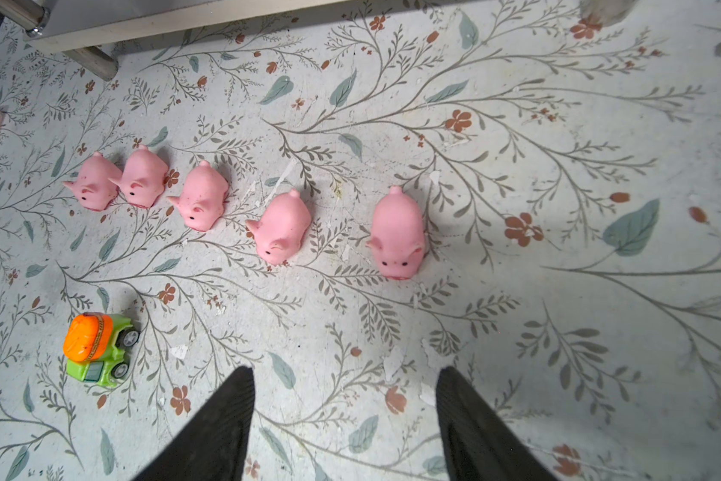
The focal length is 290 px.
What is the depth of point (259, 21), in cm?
27.2
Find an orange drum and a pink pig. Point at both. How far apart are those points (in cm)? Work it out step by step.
Orange drum: at (91, 328), depth ~ 20.3 cm
Pink pig: at (285, 221), depth ~ 18.6 cm
Gap across the image ~ 15.7 cm
Depth gap = 20.3 - 18.6 = 1.7 cm
Straight-line distance = sqrt(gap across the image**2 + depth gap**2) = sqrt(15.7**2 + 1.7**2) = 15.8 cm
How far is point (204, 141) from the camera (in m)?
0.258
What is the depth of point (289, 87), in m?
0.242
